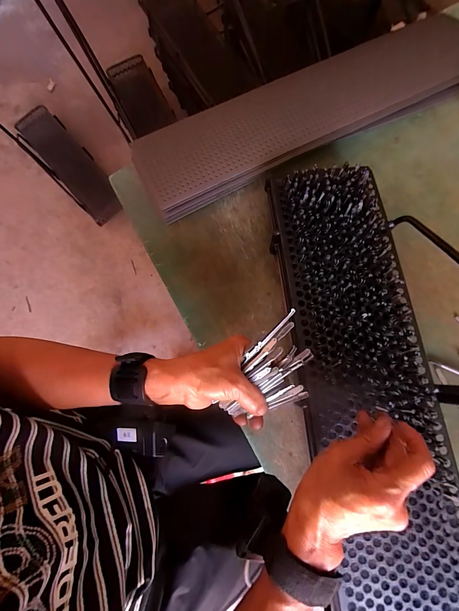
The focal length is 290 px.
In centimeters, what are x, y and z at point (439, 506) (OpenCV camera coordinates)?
(21.4, 20.2, 28.8)

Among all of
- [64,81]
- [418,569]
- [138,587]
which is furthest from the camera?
[64,81]

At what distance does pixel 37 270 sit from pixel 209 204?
906 mm

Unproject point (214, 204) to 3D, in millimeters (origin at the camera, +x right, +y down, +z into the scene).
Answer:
(-23, -167, 467)

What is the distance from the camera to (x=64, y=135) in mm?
1108

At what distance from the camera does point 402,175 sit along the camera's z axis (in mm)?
459

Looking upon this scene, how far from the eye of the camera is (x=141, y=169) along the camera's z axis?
0.468 meters

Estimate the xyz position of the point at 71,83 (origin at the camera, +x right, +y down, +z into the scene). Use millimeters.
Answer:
(-669, -954, 1242)

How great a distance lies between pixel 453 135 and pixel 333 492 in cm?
59.1

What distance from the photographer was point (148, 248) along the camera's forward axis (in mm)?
455

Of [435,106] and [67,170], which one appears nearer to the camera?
[435,106]

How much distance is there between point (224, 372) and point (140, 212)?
1.020 feet

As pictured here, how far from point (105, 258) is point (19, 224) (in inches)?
14.29

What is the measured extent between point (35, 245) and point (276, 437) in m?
1.132

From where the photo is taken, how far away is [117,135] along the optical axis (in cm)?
120.7

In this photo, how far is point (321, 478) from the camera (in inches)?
9.49

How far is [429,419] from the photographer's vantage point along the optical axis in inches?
11.54

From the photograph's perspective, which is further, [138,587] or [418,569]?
[138,587]

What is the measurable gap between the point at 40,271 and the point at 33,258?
0.192 ft

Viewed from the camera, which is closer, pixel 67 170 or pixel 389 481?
pixel 389 481

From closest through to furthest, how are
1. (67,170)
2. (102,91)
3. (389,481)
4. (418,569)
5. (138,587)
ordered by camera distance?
1. (389,481)
2. (418,569)
3. (138,587)
4. (102,91)
5. (67,170)

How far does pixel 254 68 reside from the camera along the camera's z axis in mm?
1052

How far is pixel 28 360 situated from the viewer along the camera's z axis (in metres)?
0.301
